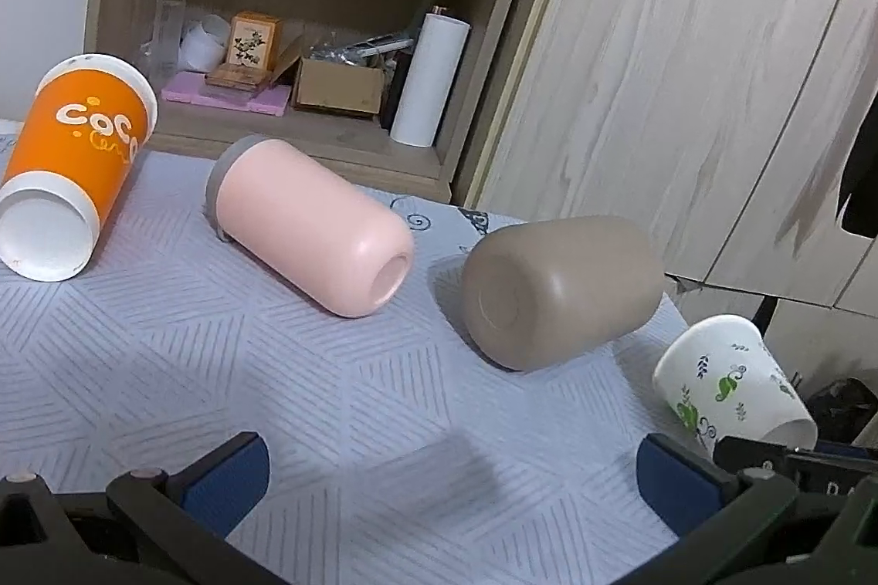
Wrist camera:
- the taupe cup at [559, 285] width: 7.1 centimeters.
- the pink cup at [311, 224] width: 5.9 centimeters.
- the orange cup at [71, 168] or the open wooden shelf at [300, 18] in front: The orange cup.
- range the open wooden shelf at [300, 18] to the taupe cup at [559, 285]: 73.2 centimeters.
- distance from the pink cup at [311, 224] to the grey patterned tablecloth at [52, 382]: 14.1 centimeters.
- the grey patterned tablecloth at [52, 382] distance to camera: 19.8 centimeters.
